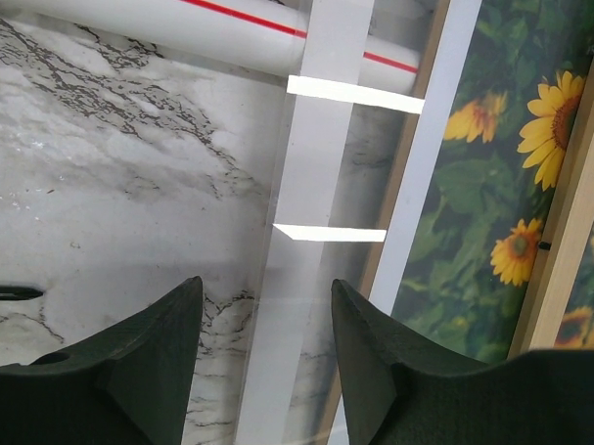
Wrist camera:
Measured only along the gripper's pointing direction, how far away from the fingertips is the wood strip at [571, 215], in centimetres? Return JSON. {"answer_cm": 5.6}
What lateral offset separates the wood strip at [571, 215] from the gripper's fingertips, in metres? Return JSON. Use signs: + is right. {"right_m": 0.157}
